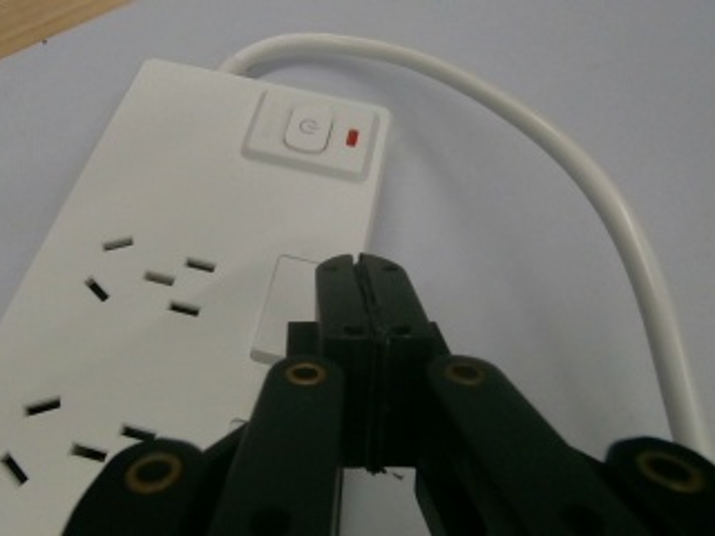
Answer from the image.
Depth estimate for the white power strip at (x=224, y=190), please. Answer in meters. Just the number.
0.138
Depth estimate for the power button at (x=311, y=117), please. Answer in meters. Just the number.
0.149
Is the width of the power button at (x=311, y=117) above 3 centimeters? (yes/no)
no
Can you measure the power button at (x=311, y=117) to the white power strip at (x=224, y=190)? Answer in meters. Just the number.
0.037
